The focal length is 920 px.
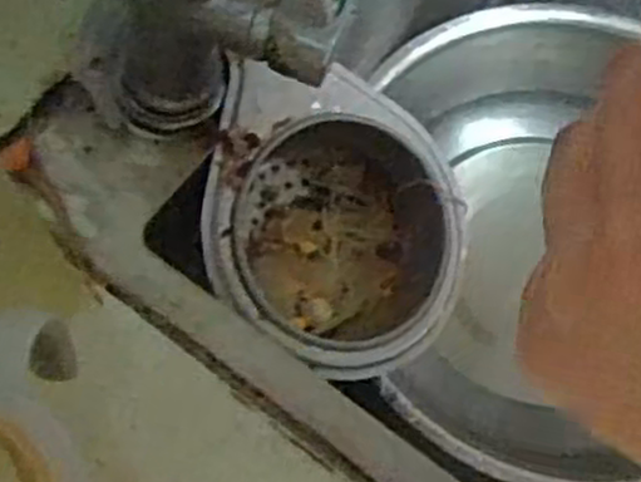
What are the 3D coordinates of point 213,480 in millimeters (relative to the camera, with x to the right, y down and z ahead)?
(-41, 91, 356)

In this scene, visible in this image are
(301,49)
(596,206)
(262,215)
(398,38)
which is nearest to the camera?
(596,206)

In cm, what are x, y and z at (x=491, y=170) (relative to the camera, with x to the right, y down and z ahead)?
(11.4, -4.8, 61.5)

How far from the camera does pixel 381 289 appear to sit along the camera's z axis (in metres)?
0.474

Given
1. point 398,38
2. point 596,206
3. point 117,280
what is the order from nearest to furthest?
point 596,206 < point 117,280 < point 398,38

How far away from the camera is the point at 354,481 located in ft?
1.165

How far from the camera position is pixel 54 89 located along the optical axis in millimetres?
405

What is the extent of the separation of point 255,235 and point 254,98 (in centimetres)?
8.2

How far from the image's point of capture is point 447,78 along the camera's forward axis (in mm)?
593

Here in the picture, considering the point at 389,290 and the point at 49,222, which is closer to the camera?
the point at 49,222

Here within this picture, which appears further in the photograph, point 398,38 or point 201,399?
point 398,38

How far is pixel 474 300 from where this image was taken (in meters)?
0.599

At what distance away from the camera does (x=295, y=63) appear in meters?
0.339

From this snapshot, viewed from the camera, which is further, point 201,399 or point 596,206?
point 201,399

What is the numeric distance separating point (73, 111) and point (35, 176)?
3.4cm

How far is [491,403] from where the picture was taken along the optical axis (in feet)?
1.838

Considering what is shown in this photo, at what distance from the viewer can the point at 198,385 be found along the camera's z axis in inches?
14.38

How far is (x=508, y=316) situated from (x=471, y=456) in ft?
0.474

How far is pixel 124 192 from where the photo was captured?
1.303 ft

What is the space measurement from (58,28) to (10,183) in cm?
8.0

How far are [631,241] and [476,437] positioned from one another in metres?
0.416

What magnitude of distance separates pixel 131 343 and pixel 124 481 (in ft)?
0.173

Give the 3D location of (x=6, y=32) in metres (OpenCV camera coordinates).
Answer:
(-0.143, -0.095, 0.416)
